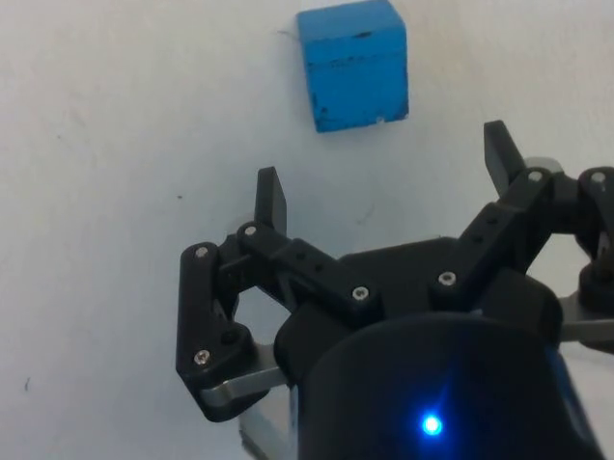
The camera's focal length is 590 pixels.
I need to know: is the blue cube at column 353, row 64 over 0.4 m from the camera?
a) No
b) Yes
a
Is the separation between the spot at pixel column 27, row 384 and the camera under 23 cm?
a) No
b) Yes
a
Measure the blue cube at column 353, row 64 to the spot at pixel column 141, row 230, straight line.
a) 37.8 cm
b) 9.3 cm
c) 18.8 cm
c
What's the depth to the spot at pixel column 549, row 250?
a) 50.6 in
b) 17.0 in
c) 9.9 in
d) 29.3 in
b
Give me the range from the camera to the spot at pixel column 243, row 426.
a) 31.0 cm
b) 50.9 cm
b
